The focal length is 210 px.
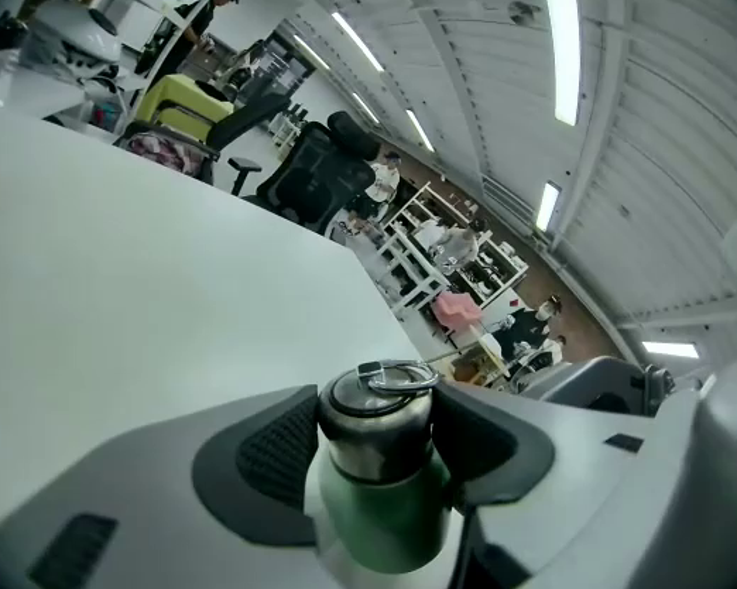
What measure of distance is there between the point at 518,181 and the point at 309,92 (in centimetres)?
520.2

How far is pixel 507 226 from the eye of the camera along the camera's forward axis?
3.932m

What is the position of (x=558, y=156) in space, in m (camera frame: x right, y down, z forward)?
(2.336, -1.667, 1.773)

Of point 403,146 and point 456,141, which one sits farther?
point 403,146

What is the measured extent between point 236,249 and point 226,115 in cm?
194.6

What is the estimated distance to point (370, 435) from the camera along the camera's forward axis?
86 millimetres

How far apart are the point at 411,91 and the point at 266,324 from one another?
197.08 inches

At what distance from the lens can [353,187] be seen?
118.2 cm

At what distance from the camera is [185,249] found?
184 millimetres

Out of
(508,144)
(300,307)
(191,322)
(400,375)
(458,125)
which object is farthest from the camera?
(458,125)

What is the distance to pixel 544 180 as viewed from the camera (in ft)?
7.745

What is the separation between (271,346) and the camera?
7.85 inches

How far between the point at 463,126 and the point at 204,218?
14.191 feet

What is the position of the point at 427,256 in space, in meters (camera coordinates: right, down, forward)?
(0.681, -0.440, 2.400)

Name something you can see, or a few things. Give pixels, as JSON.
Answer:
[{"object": "white worktop", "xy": [106, 269]}, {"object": "drink container", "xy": [377, 503]}]

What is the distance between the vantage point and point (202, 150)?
1.923 feet

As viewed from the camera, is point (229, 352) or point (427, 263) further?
point (427, 263)

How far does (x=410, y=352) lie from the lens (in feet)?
1.340
